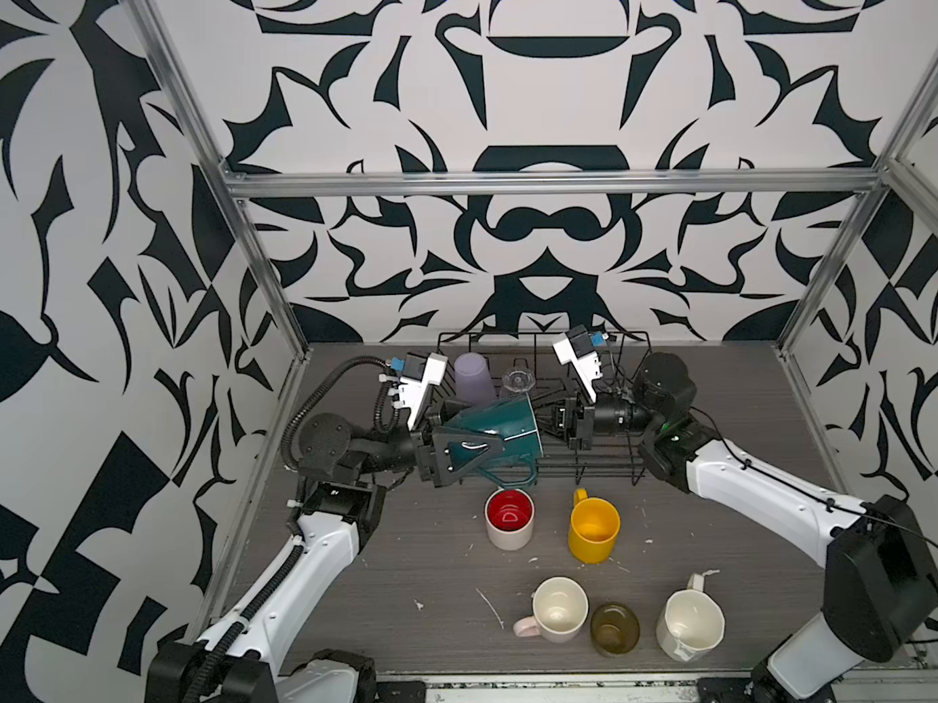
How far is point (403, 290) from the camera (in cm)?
116.9
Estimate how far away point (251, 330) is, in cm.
108.1
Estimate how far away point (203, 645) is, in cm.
42.2
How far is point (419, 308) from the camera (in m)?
1.205
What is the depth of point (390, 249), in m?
1.084
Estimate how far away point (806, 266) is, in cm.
112.4
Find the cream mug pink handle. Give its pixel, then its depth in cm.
(559, 612), 83.4 cm
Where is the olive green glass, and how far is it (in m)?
(615, 628), 0.822 m
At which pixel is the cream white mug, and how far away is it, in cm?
(690, 624), 82.4 cm
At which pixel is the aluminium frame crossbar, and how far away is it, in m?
(525, 183), 0.954 m
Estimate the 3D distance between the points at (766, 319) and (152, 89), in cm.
127.0
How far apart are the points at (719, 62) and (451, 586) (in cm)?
96.2
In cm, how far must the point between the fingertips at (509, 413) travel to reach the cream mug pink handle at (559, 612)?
37.5
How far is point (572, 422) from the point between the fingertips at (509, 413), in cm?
8.3
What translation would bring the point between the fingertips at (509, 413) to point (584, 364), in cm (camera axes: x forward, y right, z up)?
-2.6, 9.4, 6.3
